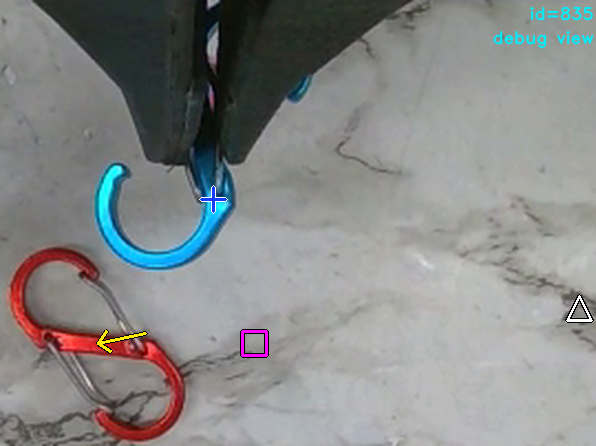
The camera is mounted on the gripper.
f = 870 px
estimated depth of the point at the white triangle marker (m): 0.205
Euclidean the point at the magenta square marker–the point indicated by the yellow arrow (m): 0.036
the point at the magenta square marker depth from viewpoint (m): 0.202
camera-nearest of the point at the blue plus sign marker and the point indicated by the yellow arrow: point at the blue plus sign marker
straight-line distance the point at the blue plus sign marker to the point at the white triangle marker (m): 0.098
